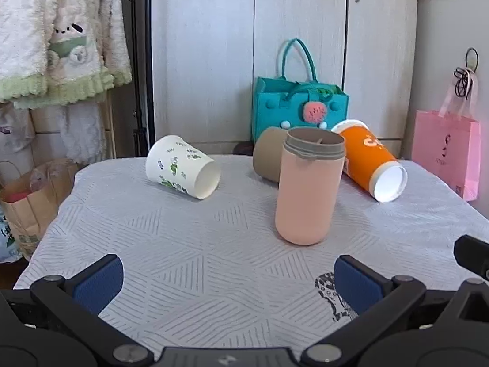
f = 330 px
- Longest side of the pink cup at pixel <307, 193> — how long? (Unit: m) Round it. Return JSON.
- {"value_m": 0.12}
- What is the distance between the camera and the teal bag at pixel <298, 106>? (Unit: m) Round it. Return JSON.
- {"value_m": 0.95}
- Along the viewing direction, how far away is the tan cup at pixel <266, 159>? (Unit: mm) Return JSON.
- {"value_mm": 448}
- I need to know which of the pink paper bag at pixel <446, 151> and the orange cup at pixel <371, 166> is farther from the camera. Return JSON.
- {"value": "pink paper bag"}
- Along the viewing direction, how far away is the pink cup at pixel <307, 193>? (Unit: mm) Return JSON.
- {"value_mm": 308}
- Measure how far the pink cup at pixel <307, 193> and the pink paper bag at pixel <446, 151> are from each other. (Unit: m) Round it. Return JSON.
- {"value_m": 0.92}
